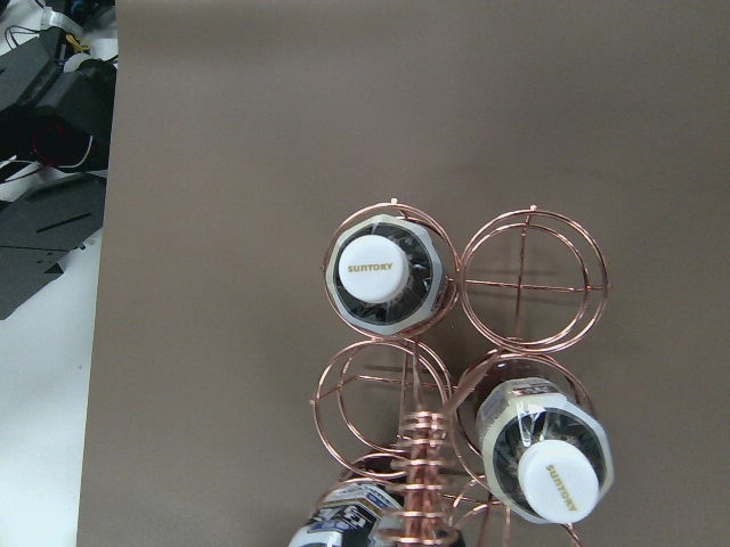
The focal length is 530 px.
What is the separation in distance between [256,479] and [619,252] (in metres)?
0.36

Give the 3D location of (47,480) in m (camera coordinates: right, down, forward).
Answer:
(-0.373, 0.239, 0.620)

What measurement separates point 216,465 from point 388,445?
0.524 feet

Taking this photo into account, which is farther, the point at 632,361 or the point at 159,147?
the point at 159,147

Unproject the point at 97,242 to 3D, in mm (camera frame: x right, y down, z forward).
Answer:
(-306, -39, 605)

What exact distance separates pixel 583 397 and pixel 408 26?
0.34 meters

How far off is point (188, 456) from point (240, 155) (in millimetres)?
279

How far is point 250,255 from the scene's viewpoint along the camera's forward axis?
0.48 metres

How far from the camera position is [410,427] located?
0.982ft

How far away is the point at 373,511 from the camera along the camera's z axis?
0.31 metres

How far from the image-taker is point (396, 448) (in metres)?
0.45

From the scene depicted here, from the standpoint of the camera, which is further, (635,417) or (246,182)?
(246,182)

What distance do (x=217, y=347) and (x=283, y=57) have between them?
26.7cm

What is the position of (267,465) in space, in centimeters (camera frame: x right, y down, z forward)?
(-8.7, 16.9, 47.3)

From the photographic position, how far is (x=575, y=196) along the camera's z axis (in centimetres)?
43.0

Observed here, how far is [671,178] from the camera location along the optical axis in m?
0.42

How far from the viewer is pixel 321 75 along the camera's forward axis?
1.533 ft

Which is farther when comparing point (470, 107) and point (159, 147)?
point (159, 147)

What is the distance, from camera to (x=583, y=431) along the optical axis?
10.00 inches

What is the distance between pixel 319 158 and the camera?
467 millimetres

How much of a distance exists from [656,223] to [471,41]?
0.695ft
